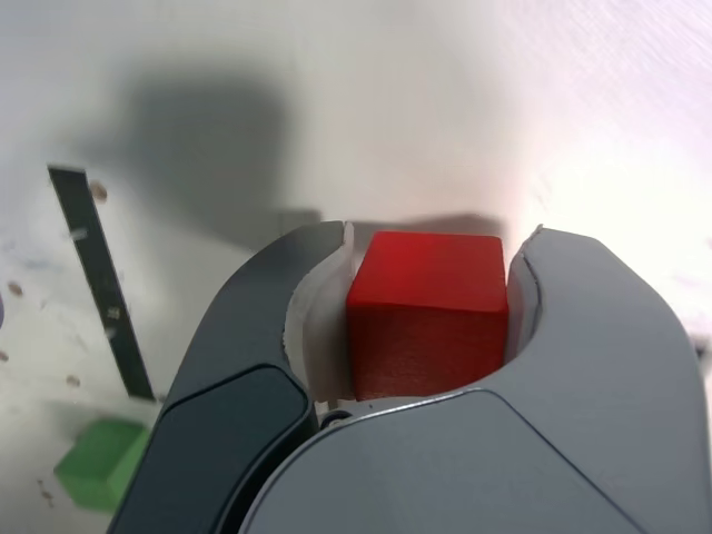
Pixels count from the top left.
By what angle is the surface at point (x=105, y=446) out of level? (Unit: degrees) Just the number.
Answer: 89
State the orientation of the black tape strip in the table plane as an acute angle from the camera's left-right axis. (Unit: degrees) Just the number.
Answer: 89
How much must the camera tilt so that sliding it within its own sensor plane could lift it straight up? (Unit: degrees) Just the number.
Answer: 57
